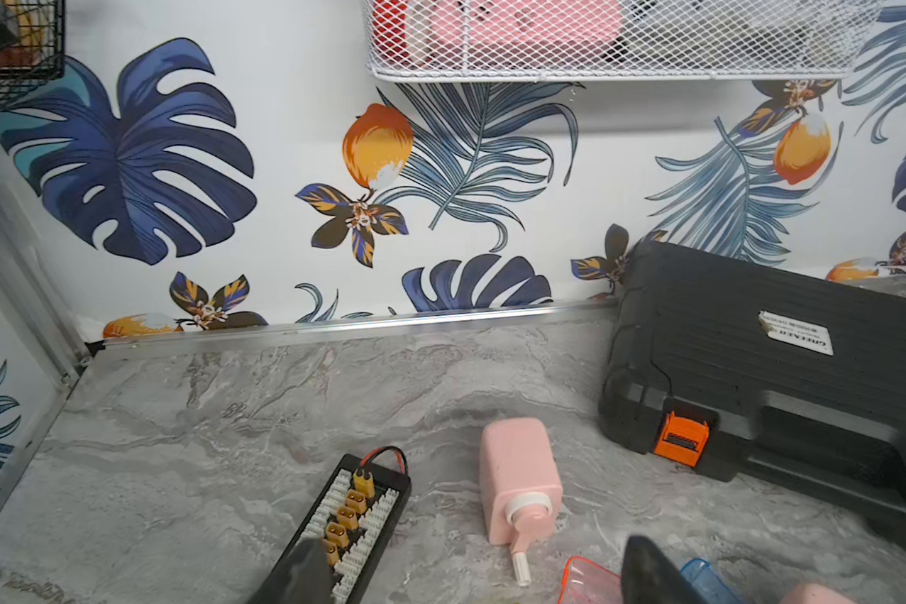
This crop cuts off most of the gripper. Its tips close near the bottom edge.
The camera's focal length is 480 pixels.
Left or right: which way must the jaws travel to line up with the pink pencil sharpener near (518, 473)? -> right
how much further forward from the jaw tips to the pink pencil sharpener near (518, 473)
In centimetres, please. Just the number. -> 20.0
